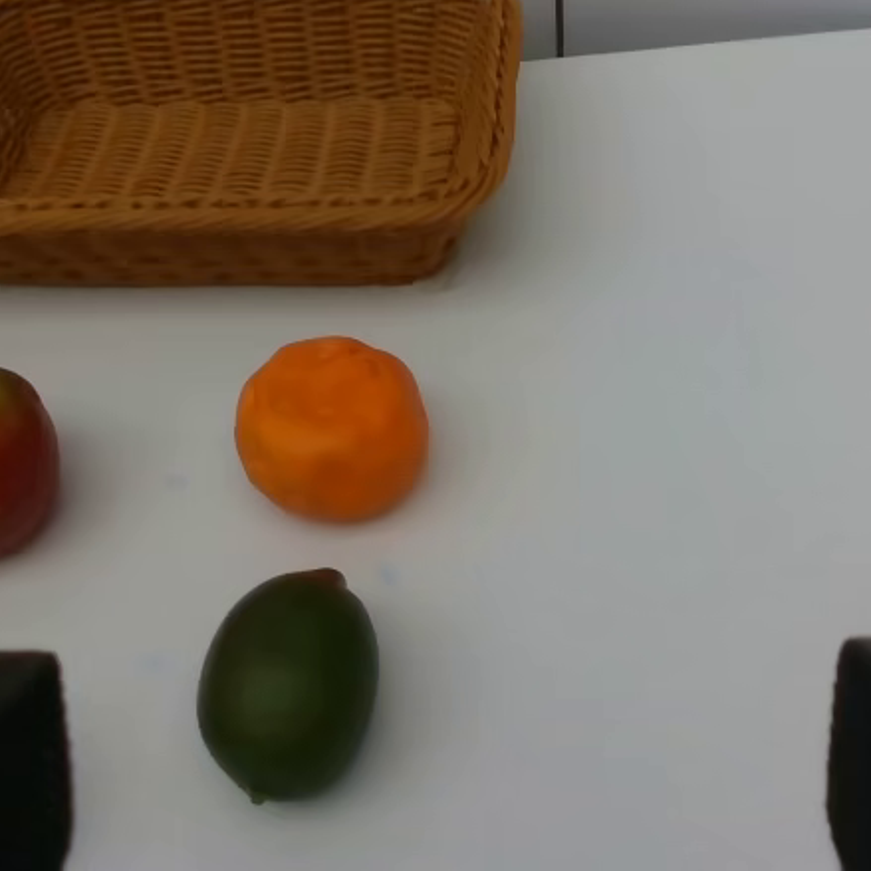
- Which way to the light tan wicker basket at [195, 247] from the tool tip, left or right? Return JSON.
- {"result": "left"}
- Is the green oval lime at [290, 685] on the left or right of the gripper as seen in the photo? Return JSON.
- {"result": "left"}
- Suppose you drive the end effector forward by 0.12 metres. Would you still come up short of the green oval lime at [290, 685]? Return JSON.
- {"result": true}
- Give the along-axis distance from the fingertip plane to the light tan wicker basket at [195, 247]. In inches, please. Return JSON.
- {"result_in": 16.4}
